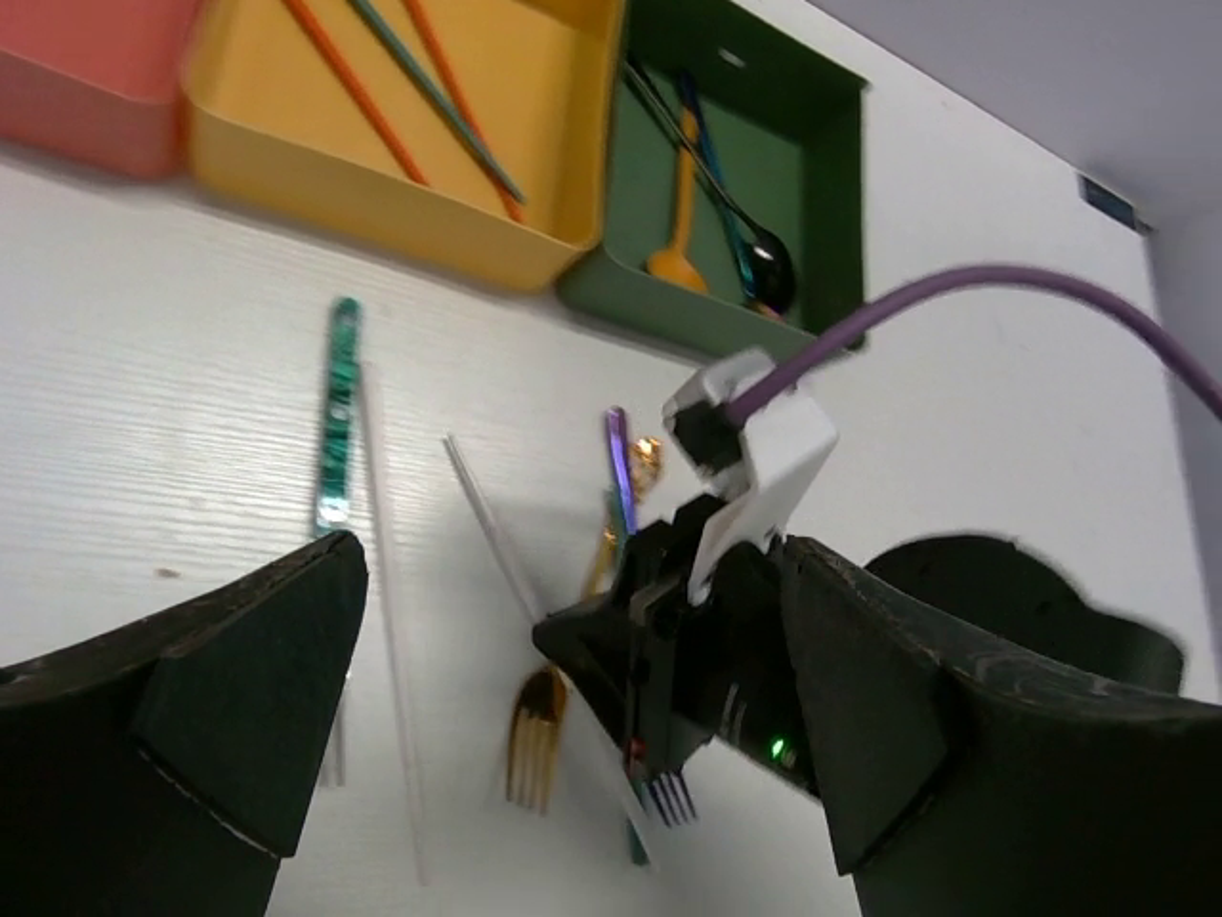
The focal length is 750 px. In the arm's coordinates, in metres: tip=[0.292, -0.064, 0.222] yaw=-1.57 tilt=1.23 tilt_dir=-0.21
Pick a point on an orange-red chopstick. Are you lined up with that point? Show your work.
Orange-red chopstick: pixel (375, 113)
Where the gripper would land, going straight down: (338, 623)
Offset right in the image ≈ -0.011 m, ignoring height (the point only appears right of the landing spot because of the viewpoint)
Offset up in the image ≈ 0.253 m
Image right, in the arm's axes = (cos(yaw), sin(yaw)) = (cos(-1.57), sin(-1.57)) = (0.001, -1.000)
Image up, in the arm's axes = (-sin(yaw), cos(yaw)) = (1.000, 0.001)
Move = offset right × image right + offset up × image up = -0.011 × (0.001, -1.000) + 0.253 × (1.000, 0.001) = (0.253, 0.011) m
Goal = tip + move = (0.292, -0.064) + (0.253, 0.011) = (0.545, -0.053) m
Length of the move = √(0.253² + 0.011²) = 0.253 m
Lined up (within 0.02 m)? 0.253 ≥ 0.02, so no
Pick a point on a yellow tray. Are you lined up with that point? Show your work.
Yellow tray: pixel (281, 142)
Where the gripper would land, going straight down: (338, 623)
Offset right in the image ≈ -0.054 m
Offset up in the image ≈ 0.183 m
Image right, in the arm's axes = (cos(yaw), sin(yaw)) = (cos(-1.57), sin(-1.57)) = (0.001, -1.000)
Image up, in the arm's axes = (-sin(yaw), cos(yaw)) = (1.000, 0.001)
Move = offset right × image right + offset up × image up = -0.054 × (0.001, -1.000) + 0.183 × (1.000, 0.001) = (0.183, 0.054) m
Goal = tip + move = (0.292, -0.064) + (0.183, 0.054) = (0.475, -0.010) m
Length of the move = √(0.183² + 0.054²) = 0.191 m
Lined up (within 0.02 m)? 0.191 ≥ 0.02, so no
